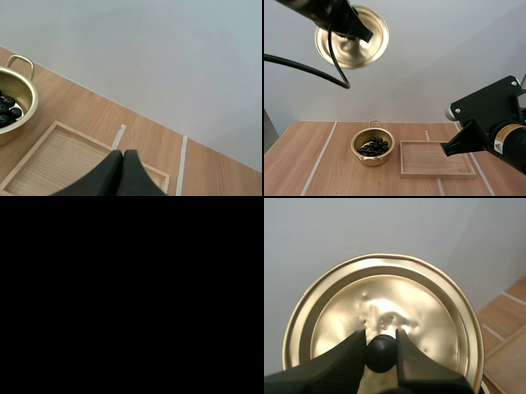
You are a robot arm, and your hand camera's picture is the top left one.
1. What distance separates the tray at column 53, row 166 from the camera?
Looks like 39.7 centimeters.
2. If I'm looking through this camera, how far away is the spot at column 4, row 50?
The depth is 57.2 centimeters.
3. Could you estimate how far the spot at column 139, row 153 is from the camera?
I'd say 49.0 centimeters.
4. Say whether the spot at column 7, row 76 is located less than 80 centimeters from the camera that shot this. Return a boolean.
true
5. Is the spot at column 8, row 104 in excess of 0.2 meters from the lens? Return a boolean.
true
